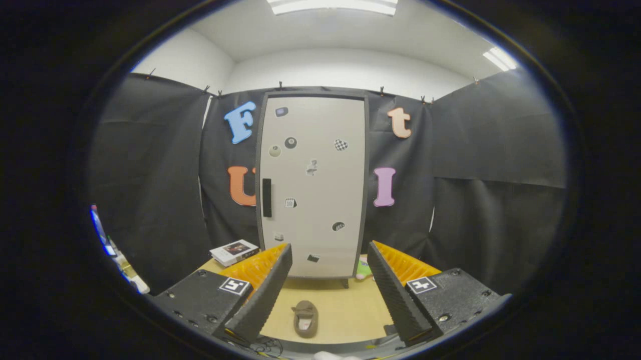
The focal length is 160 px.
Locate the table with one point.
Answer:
(345, 310)

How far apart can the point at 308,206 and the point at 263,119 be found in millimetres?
391

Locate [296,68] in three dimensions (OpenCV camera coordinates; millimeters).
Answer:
(-268, -1263, 1121)

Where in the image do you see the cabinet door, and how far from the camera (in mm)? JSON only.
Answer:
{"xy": [313, 185], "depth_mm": 541}

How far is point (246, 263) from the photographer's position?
9.4 cm

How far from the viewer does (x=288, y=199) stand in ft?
1.782

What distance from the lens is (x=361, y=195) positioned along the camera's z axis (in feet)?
1.804

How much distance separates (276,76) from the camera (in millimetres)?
1123

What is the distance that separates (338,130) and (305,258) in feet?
1.793

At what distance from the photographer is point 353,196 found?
0.549m

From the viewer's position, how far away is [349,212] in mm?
555

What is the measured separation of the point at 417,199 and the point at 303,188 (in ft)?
3.269

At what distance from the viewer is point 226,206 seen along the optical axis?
108.0cm

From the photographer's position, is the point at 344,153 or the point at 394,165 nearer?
the point at 344,153

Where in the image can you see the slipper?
(305, 318)

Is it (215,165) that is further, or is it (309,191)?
(215,165)

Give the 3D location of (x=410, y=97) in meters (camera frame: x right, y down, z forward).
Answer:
(0.751, -0.898, 1.087)

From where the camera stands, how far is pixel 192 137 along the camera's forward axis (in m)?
0.965

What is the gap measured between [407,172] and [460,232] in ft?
2.182
